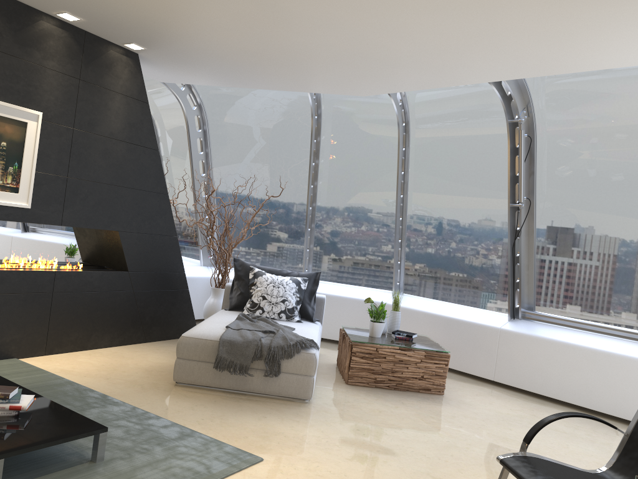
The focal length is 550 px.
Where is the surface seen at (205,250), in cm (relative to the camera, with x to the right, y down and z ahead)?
(-161, 15, 782)

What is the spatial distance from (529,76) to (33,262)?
4.57 m

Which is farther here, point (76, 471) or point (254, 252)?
point (254, 252)

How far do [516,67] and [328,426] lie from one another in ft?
10.3

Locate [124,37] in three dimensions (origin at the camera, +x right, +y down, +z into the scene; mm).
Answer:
(-1738, -1805, 4949)

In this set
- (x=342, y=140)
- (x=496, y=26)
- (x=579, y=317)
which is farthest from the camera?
(x=342, y=140)

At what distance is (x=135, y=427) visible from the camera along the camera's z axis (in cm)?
349

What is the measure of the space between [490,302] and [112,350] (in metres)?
4.25

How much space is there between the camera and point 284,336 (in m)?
4.59

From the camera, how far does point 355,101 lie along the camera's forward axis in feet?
22.4

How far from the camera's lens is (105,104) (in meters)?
5.14

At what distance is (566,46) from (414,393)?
3.23 metres

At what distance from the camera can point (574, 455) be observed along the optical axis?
4.06 m

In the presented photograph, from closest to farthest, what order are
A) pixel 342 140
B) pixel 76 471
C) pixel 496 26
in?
1. pixel 76 471
2. pixel 496 26
3. pixel 342 140

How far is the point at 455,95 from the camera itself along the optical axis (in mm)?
6143

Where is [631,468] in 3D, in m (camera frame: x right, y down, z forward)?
(1.47, 1.08, 2.61)

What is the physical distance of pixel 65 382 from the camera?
4.20 m

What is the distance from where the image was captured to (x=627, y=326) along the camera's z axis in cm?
556

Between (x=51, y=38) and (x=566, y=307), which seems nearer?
(x=51, y=38)

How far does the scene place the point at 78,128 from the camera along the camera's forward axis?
4.93 meters

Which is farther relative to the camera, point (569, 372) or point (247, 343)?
point (569, 372)

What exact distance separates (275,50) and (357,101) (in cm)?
220

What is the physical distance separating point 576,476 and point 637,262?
3.54 metres
